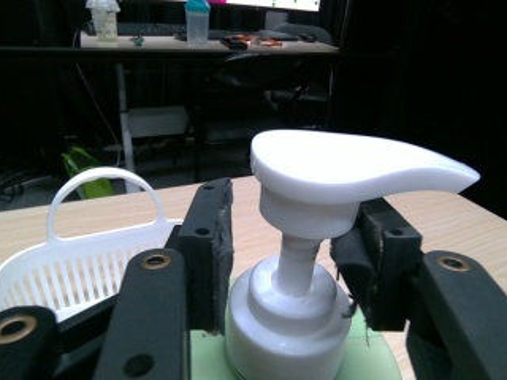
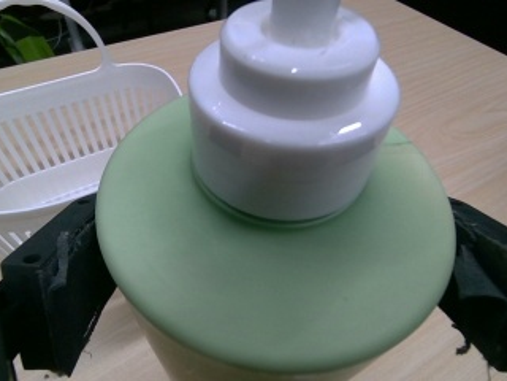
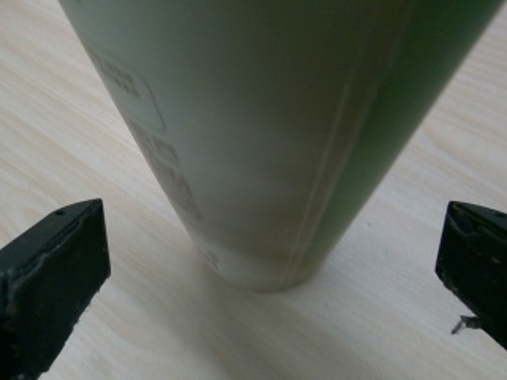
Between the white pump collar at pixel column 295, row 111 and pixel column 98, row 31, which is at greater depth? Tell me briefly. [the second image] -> Pixel column 98, row 31 is the more distant one.
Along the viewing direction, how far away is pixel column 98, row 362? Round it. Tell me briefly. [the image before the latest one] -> 0.2 metres from the camera.
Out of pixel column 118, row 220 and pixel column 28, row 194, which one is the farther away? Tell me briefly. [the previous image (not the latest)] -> The more distant is pixel column 28, row 194.
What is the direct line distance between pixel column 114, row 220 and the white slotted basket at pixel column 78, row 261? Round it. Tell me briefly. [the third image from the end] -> Roughly 0.2 metres in a straight line.
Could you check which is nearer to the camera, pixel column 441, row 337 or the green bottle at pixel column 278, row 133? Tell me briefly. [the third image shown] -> The nearer one is the green bottle at pixel column 278, row 133.
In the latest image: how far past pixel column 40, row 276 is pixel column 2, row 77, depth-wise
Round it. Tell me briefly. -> Just about 0.2 metres.
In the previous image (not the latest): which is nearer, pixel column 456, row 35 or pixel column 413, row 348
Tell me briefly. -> Pixel column 413, row 348, I think.
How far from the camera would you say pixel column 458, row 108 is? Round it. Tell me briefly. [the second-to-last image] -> Somewhere near 0.4 metres.
